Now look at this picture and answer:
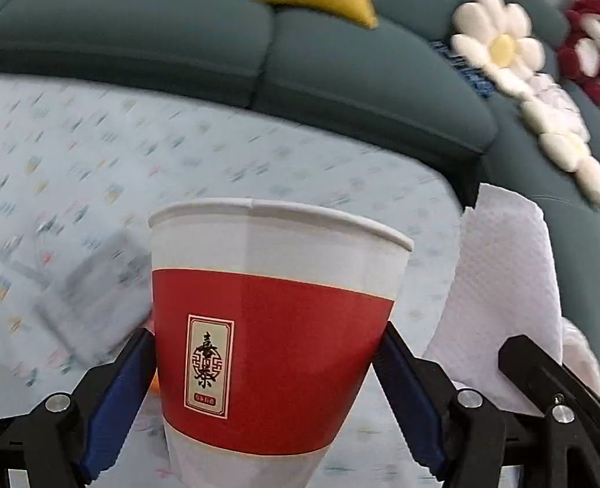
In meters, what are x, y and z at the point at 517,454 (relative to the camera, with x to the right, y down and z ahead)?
(0.054, 0.050, 0.063)

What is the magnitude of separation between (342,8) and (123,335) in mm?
938

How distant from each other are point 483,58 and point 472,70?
0.222 meters

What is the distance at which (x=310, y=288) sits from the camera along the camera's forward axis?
0.290 ft

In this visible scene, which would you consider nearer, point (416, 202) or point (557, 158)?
point (416, 202)

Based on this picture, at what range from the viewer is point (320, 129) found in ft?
2.873

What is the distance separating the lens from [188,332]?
3.63 inches

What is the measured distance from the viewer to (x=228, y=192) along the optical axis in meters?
0.346

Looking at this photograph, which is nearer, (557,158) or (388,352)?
(388,352)

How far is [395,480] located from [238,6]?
925 millimetres

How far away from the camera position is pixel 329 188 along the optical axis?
401 mm

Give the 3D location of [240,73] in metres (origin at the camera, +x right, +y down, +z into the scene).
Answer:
(-0.126, -0.379, 0.723)

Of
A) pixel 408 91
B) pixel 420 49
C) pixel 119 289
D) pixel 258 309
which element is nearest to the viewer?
pixel 258 309

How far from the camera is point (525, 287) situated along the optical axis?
0.444 ft

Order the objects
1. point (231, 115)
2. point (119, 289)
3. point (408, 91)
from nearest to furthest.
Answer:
point (119, 289) → point (231, 115) → point (408, 91)

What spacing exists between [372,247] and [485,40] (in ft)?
4.886

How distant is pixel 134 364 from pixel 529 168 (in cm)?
103.6

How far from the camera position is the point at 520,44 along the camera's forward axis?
1.132 metres

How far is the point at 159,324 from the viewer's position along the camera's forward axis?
101 millimetres

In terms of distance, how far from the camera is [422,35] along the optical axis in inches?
43.74

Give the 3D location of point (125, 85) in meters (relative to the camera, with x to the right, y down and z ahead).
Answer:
(-0.396, -0.368, 0.692)

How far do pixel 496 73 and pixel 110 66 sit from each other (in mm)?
1307
